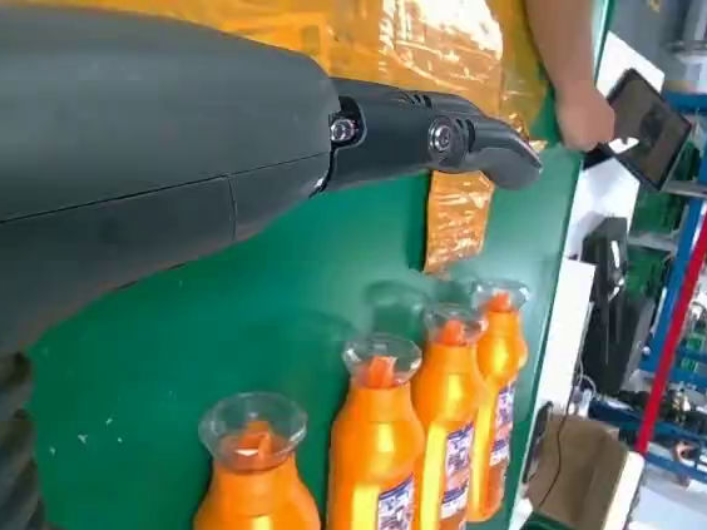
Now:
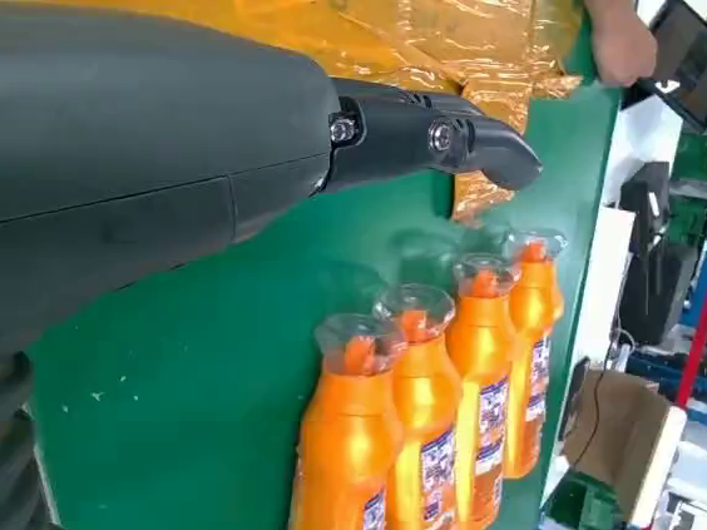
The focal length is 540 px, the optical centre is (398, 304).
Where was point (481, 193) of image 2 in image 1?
[452, 247]
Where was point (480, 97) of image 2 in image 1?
hidden
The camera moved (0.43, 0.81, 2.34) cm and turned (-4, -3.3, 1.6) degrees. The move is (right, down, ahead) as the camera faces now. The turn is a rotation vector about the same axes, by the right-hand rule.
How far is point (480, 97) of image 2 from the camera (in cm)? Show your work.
Match in image 1: hidden, so can't triangulate
Estimated depth ≈ 43.7 cm
